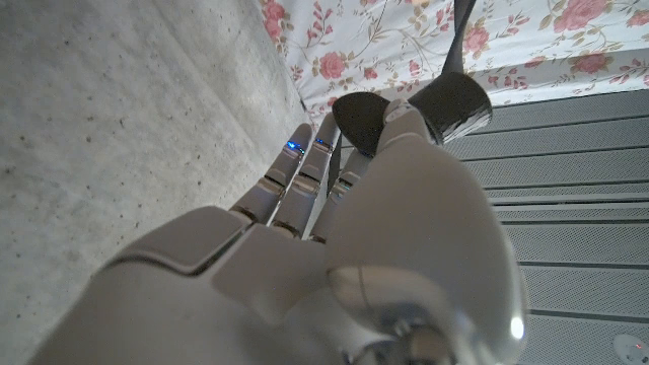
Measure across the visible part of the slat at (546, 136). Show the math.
True size ≈ 17.2 cm
Edges: (546, 127), (548, 153)
Size in the image = √((548 - 546)² + (153 - 127)²) = 26 px
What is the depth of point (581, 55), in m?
0.608
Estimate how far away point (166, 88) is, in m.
0.459
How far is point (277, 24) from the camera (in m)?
0.640
